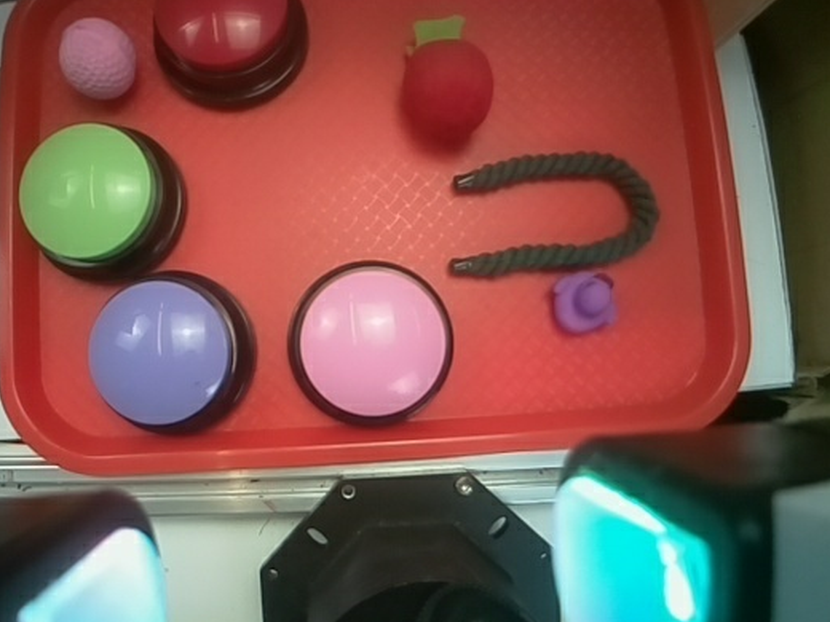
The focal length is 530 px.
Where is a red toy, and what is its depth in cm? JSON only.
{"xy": [446, 90], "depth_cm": 26.2}
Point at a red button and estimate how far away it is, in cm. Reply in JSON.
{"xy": [224, 8], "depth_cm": 26.3}
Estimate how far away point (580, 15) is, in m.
0.298
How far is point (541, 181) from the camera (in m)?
0.292
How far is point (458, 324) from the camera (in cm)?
28.8
